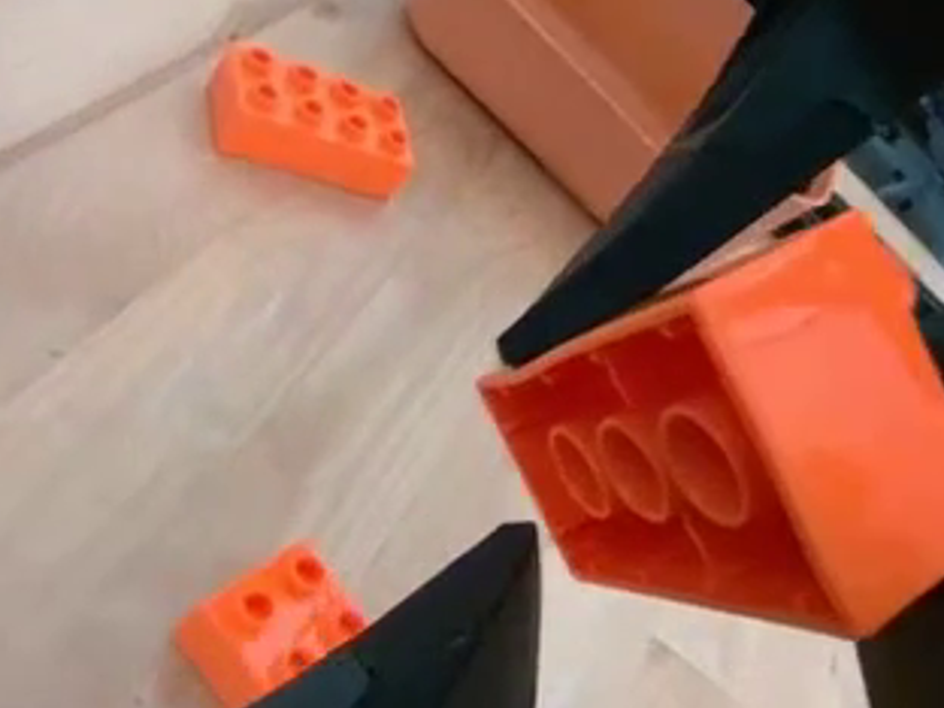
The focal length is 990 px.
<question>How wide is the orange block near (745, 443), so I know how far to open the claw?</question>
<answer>The real-world width of the orange block near (745, 443) is close to 3.2 cm.</answer>
